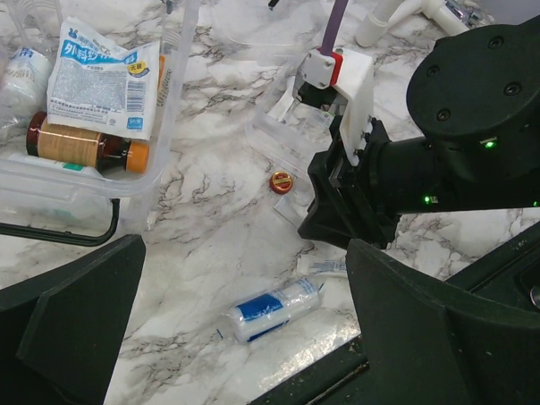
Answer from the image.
If the robot grabbed at the view's centre and missed the brown bottle at [78, 146], on which side of the brown bottle at [78, 146] did that attempt land, right or left?
a) right
b) left
Answer: a
Compared with panning right, does panning the camera left carry less or more chance of the white printed packet at [104, 83] blocking the middle of the view?
a) more
b) less
Answer: a
Which side of the white printed packet at [104, 83] do I put my fingers on to slide it farther from the gripper, right or left, in the camera view?
a) right
b) left
Answer: a
